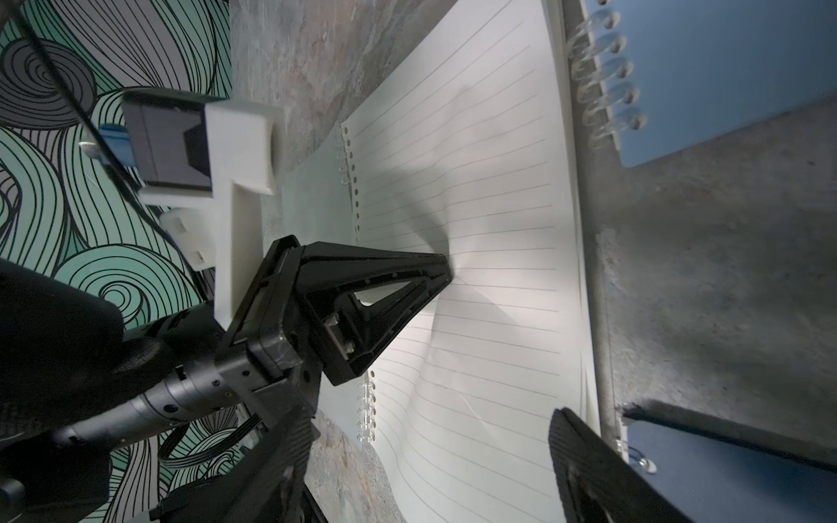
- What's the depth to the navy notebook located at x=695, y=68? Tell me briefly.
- 10 cm, roughly.
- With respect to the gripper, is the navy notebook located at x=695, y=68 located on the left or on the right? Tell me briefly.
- Right.
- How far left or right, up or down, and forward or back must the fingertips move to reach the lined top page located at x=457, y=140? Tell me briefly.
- Go 2 cm to the right, 7 cm up and 12 cm forward.
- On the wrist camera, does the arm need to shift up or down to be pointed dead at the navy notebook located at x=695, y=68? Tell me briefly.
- Up in the wrist-cam view.
